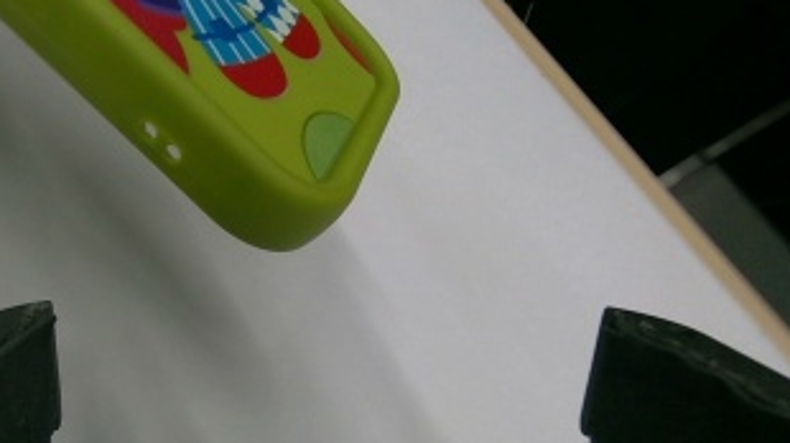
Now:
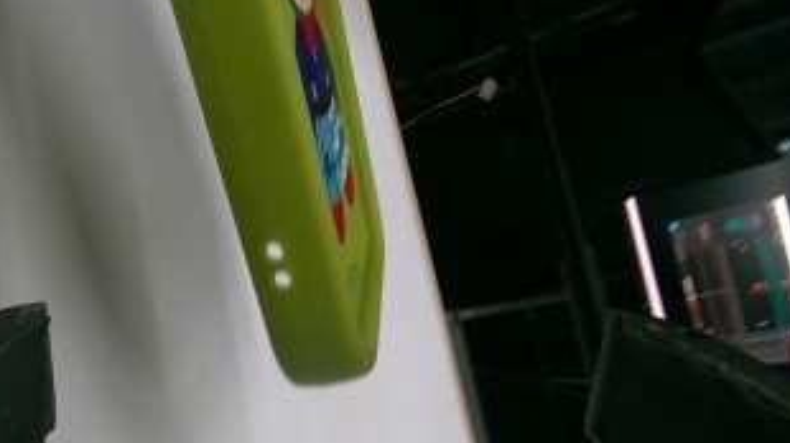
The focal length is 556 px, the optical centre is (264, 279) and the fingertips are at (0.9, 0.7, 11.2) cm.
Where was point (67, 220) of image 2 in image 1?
[114, 230]
